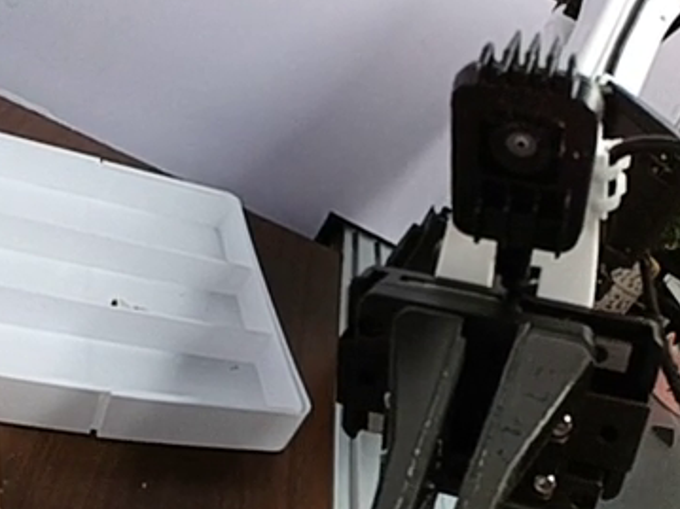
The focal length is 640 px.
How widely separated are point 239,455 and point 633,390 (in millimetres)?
288

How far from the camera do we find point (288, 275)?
616 millimetres

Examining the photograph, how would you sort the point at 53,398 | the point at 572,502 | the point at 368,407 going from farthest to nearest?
the point at 53,398
the point at 368,407
the point at 572,502

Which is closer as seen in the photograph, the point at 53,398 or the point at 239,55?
the point at 53,398

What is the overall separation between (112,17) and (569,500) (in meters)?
0.663

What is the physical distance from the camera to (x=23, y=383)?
31.4 cm

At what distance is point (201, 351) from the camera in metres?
0.450

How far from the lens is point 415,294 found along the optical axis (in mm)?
190

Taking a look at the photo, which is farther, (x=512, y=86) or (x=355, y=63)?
(x=355, y=63)

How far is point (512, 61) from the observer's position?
0.141 m

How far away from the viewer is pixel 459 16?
25.20 inches

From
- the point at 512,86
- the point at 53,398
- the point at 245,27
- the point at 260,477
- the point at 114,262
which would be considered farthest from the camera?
the point at 245,27

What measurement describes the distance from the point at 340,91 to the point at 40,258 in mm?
371

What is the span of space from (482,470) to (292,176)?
61.4cm

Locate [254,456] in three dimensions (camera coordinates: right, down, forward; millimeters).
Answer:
(-58, 133, 405)

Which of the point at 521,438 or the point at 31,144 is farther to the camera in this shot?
the point at 31,144

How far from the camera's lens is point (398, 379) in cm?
16.1

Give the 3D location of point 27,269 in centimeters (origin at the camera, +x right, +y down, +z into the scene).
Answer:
(-23.1, 1.0, 43.4)

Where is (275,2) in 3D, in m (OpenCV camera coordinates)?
(-0.071, -0.266, 0.641)

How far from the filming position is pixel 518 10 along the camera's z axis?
63.3 centimetres

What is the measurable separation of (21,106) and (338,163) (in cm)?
36.3

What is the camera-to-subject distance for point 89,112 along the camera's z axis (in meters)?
0.697

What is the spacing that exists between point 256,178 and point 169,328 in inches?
13.01
